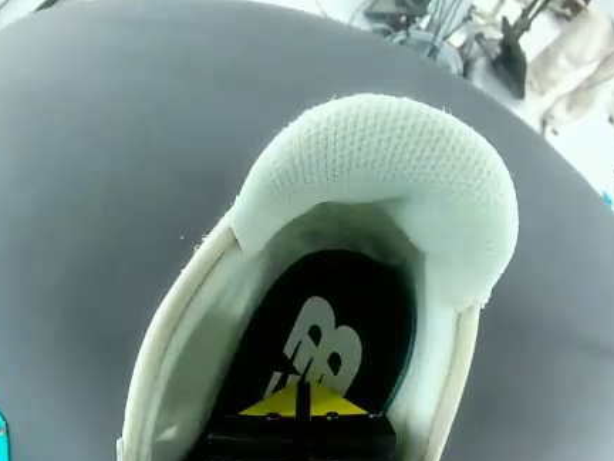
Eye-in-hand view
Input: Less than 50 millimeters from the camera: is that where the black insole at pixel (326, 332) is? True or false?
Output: False.
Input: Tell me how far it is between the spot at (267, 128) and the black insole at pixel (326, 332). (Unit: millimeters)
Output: 117 millimeters.
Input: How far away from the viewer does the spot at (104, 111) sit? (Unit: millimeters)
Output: 167 millimeters.
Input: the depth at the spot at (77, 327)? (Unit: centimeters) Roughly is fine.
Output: 13 centimeters.
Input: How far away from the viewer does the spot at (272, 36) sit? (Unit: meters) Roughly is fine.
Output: 0.19 meters.
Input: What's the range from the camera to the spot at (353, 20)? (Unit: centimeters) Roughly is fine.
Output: 75 centimeters.
